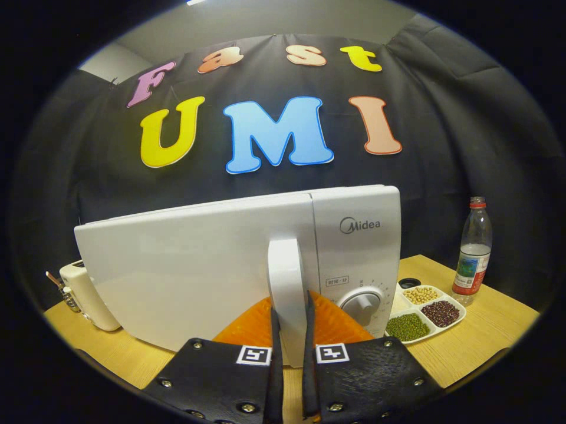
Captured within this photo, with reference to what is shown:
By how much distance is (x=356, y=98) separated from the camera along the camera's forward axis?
564 millimetres

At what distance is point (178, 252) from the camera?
14.4 centimetres

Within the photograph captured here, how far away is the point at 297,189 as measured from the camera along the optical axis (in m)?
0.563

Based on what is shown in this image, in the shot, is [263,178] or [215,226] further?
[263,178]

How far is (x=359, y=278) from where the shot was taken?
13.5 cm

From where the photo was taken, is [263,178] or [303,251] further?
[263,178]

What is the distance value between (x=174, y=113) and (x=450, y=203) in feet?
3.775

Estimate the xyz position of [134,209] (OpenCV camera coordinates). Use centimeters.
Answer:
(-55.8, -1.6, 56.6)

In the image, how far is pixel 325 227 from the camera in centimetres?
12.8

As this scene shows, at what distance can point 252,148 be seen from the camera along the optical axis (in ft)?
1.845

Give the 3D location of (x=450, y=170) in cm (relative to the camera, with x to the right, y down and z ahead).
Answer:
(68.5, -20.9, 55.5)

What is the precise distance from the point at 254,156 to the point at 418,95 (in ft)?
2.656

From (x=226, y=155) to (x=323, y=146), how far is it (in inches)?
11.86

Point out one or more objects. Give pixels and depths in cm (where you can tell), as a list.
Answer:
- wooden table (488, 330)
- white microwave (205, 259): 14.3 cm
- cream toaster (84, 294)
- clear water bottle (473, 253)
- white divided dish (428, 318): 17.7 cm
- round knob (362, 305)

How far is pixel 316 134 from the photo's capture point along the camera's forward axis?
560 millimetres

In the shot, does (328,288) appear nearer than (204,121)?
Yes

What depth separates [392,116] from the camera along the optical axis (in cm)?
56.3

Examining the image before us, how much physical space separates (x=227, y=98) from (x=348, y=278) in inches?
28.78
